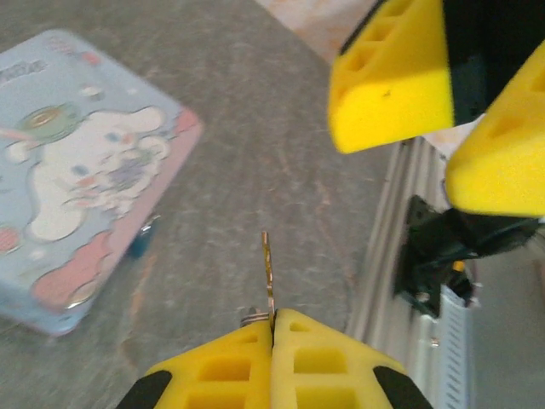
far object the spot at (x=429, y=394) vs the spot at (x=410, y=42): The spot at (x=429, y=394).
the spot at (x=346, y=152) or the spot at (x=544, y=286) farther away: The spot at (x=544, y=286).
distance the spot at (x=346, y=152) to the spot at (x=410, y=42): 44 millimetres.
d(the spot at (x=544, y=286), the spot at (x=350, y=81)): 717 millimetres.
the spot at (x=324, y=323) depth: 323 millimetres.
